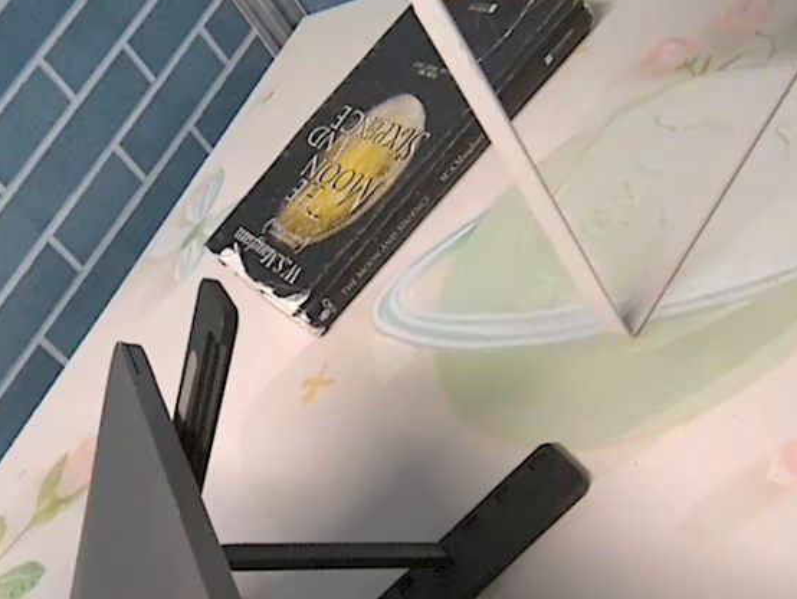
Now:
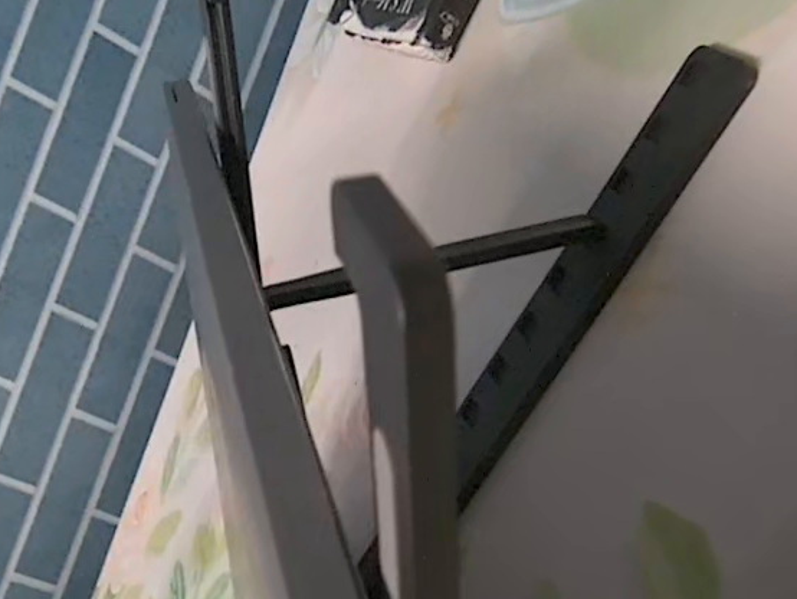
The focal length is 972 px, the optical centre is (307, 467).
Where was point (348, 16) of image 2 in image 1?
[231, 255]
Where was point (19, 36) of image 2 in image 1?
out of view
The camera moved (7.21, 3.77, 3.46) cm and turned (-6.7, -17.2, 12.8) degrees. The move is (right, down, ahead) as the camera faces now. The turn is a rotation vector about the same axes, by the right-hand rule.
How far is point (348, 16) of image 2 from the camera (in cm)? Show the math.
Match in image 1: (231, 255)
Lens distortion: small, but non-square pixels can throw off triangulation
Estimated depth ≈ 55.7 cm
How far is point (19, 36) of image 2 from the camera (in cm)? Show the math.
Match in image 1: out of view, so can't triangulate
Estimated depth ≈ 70.0 cm
